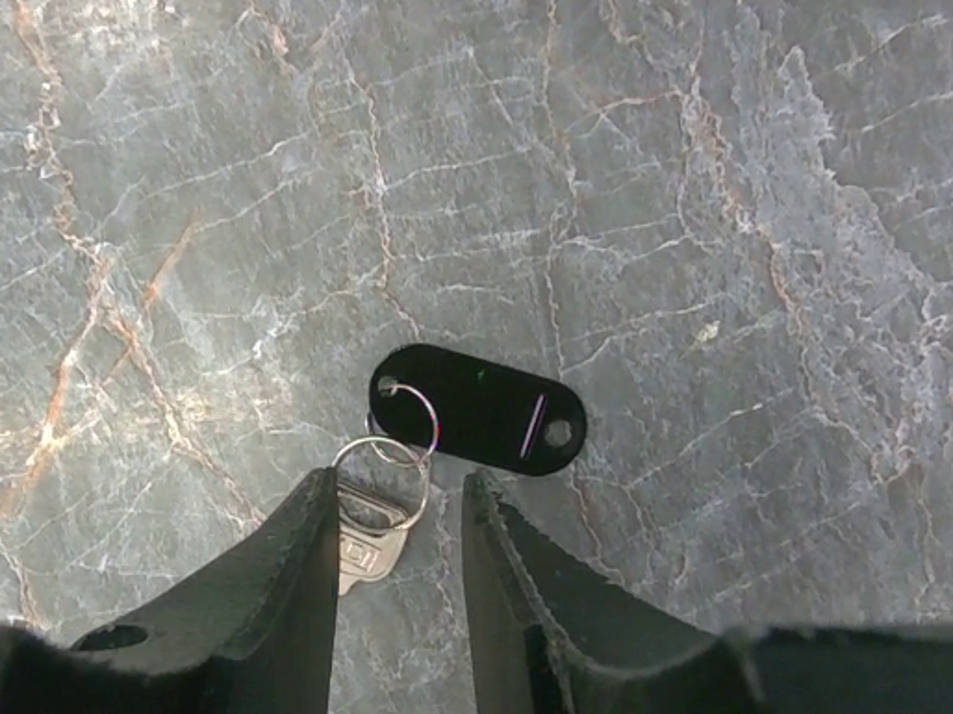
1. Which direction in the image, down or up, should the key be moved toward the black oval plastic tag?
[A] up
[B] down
A
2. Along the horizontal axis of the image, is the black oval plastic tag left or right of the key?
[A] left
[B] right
B
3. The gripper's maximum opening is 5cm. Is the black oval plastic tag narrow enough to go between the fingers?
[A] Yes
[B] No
A
